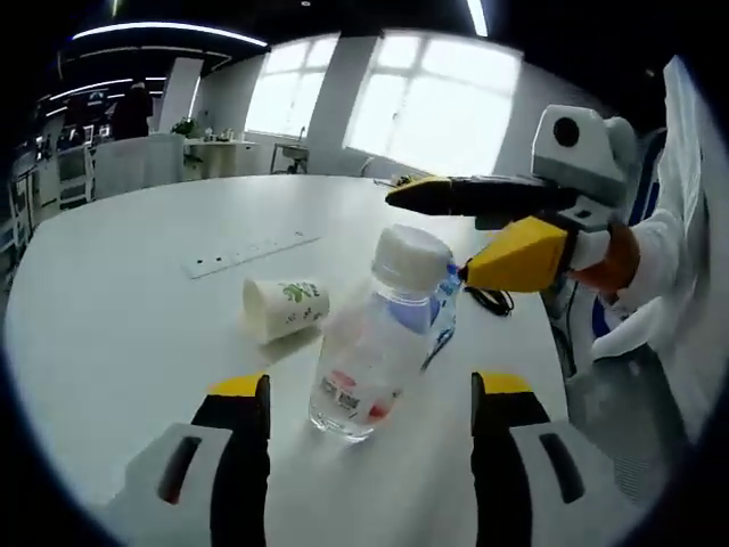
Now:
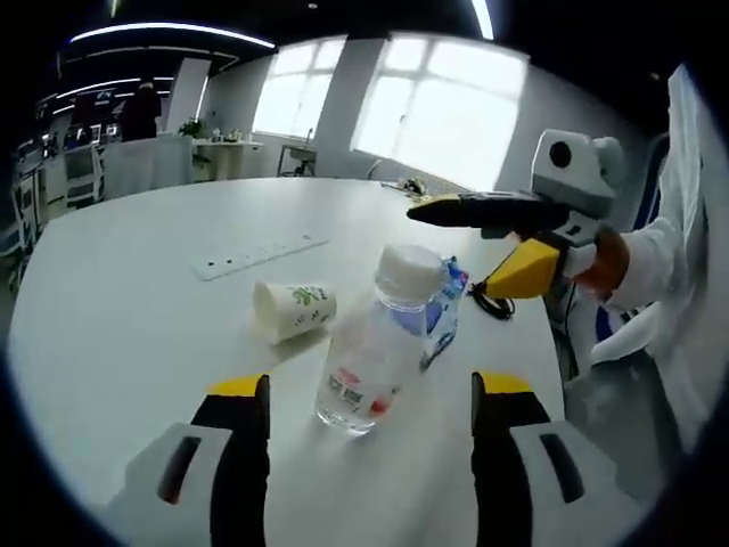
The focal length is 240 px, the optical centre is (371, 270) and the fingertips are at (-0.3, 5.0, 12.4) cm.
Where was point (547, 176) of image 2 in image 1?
[550, 156]
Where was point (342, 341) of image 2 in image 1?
[335, 339]
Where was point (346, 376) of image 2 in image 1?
[341, 379]
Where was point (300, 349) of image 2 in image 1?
[292, 348]
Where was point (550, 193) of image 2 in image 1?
[554, 176]
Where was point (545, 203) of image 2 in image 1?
[548, 187]
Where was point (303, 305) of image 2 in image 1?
[295, 302]
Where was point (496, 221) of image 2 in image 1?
[492, 208]
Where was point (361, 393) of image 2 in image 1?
[358, 398]
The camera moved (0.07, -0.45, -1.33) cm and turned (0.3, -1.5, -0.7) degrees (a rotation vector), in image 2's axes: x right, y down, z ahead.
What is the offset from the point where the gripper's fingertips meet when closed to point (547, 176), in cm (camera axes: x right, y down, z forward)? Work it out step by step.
Same point in image 1: (550, 156)
Lens distortion: too large to triangulate
Depth ≈ 15.3 cm
Right of the camera ≈ 15.1 cm
Down from the camera ≈ -8.1 cm
Offset = (right, down, depth) − fingertips = (15.1, -8.1, 15.3) − (-0.3, 5.0, 12.4) = (15.4, -13.1, 2.9) cm
Is that point where the fingertips would close? no
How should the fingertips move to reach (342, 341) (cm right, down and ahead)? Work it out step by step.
Same point in image 1: (335, 339)
Lens distortion: small
Corrected for the turn = (335, 339) rotated by (-0.3, 1.5, 0.7) degrees = (341, 340)
Parallax in x = 341 − 342 = -1 px, too small to triangulate
Depth ≈ 13.2 cm
Right of the camera = (x − centre x) × depth ÷ focal length = (342 − 371) × 13.2 ÷ 240 = -1.6 cm
Down from the camera = (y − centre y) × depth ÷ focal length = (341 − 270) × 13.2 ÷ 240 = 3.9 cm
Offset = (right, down, depth) − fingertips = (-1.6, 3.9, 13.2) − (-0.3, 5.0, 12.4) = (-1.3, -1.1, 0.8) cm
Is that point where the fingertips would close? maybe
